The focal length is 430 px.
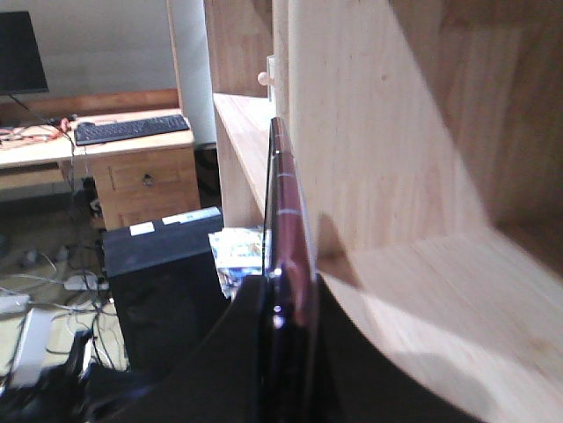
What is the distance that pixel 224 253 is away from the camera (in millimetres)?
936

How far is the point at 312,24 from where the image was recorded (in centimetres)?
29.5

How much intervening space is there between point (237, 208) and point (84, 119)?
1377 mm

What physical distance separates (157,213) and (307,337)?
71.64 inches

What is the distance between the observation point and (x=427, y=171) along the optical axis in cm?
37.2

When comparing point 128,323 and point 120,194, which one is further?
point 120,194

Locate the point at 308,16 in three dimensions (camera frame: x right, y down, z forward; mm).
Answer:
(17, -122, 292)

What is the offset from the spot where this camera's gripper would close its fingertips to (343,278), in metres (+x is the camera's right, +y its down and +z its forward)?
(0.051, 0.036, 0.245)

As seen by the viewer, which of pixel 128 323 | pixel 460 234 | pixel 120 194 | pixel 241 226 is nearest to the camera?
pixel 460 234

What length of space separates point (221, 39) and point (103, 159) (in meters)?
0.981

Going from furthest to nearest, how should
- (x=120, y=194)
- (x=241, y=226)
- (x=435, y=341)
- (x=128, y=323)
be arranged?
1. (x=120, y=194)
2. (x=128, y=323)
3. (x=241, y=226)
4. (x=435, y=341)

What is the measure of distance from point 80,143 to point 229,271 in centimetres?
109.7

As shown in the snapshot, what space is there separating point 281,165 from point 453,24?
0.255 m

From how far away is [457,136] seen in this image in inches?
14.55

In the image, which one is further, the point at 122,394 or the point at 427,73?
the point at 122,394

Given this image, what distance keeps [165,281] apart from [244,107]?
65.0 centimetres

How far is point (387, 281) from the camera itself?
363 millimetres

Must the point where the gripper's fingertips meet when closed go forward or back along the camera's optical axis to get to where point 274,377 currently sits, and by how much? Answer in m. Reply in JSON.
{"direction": "back", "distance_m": 0.039}

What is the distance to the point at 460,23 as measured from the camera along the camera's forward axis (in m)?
0.334

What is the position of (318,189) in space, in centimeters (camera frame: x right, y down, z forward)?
(2.8, -0.7, 34.7)

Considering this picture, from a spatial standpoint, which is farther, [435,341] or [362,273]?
[362,273]

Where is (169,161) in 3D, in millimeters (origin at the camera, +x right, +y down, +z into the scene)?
(-458, -151, 1757)

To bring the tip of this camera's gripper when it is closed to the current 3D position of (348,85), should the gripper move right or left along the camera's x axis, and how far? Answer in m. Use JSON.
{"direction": "right", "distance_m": 0.048}

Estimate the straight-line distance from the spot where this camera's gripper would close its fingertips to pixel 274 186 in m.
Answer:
0.036

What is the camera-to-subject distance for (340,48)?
1.014 ft

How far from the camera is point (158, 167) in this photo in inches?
68.94

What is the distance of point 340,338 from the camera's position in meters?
0.084
